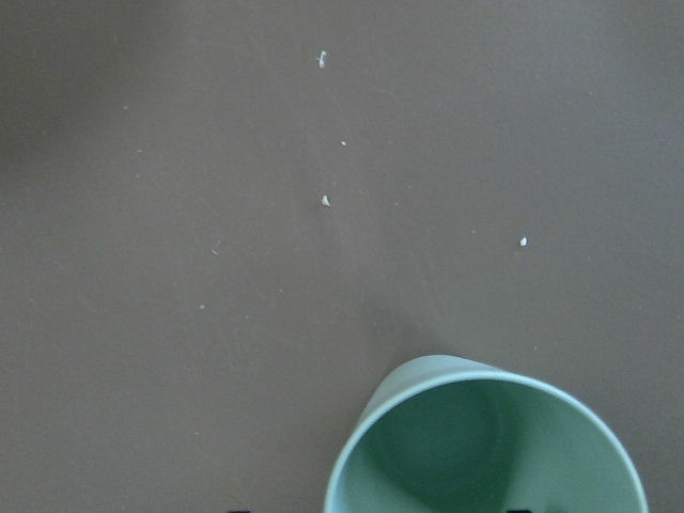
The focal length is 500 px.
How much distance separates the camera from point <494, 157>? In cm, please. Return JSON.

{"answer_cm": 20.3}

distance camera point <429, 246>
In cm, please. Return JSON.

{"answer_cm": 20.3}

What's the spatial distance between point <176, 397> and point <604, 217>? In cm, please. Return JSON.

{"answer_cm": 18.9}

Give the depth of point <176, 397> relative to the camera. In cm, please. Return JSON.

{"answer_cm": 20.6}

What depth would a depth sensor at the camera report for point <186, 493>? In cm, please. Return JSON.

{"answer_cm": 20.5}

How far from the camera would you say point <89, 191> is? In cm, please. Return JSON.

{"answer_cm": 21.1}

